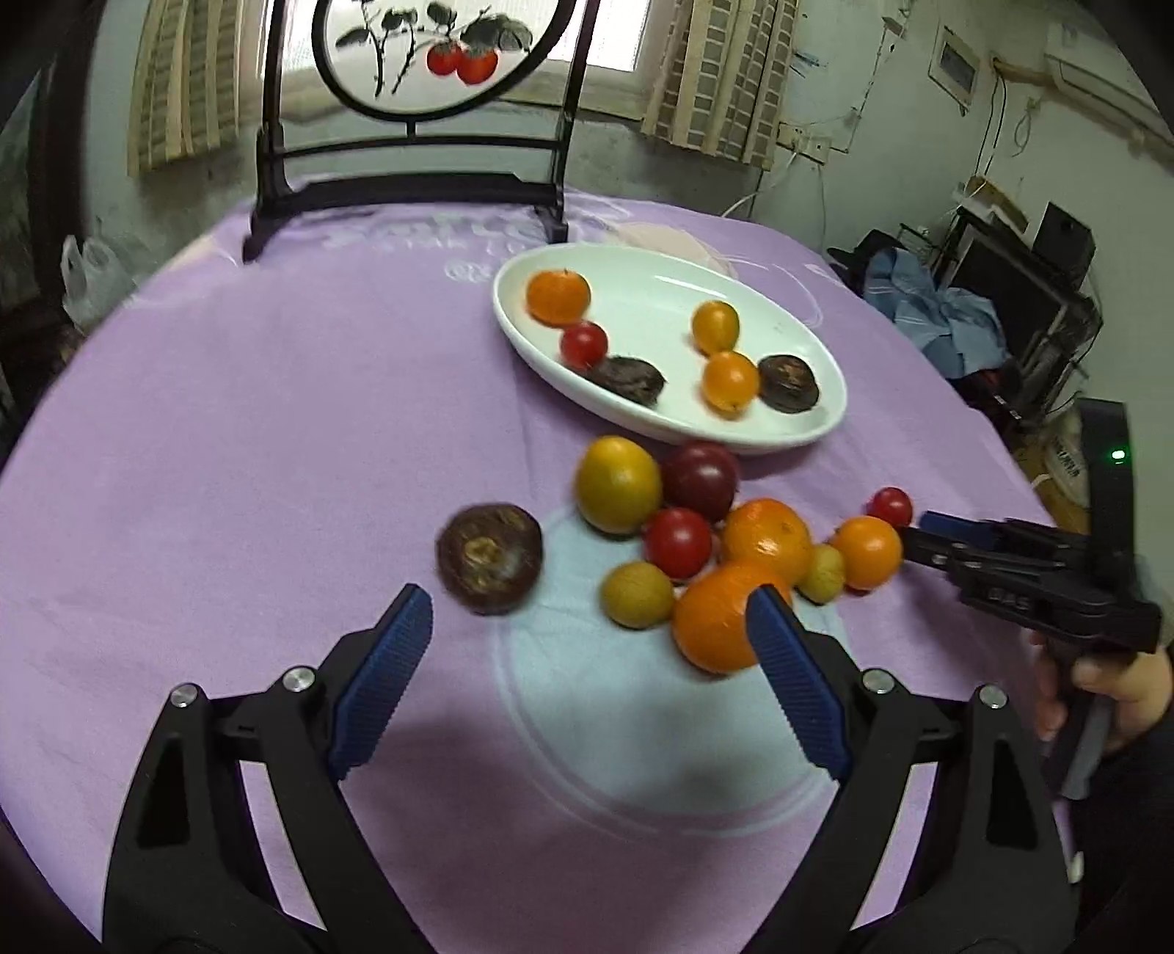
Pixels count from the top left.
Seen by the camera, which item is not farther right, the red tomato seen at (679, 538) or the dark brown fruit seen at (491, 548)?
the dark brown fruit
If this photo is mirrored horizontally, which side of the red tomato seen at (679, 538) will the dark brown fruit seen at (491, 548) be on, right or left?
right
